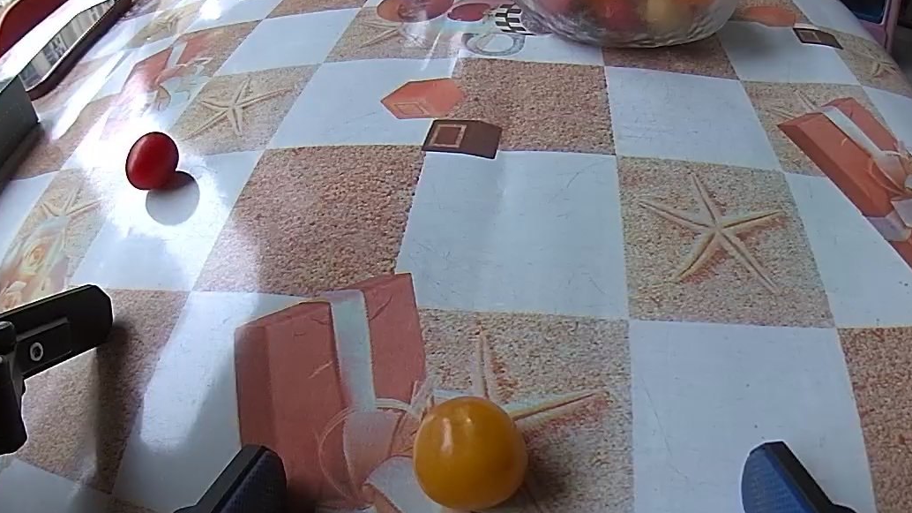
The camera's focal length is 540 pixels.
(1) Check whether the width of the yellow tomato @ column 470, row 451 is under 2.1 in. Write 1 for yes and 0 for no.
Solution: 1
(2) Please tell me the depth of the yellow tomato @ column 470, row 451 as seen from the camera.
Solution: 0.098 m from the camera.
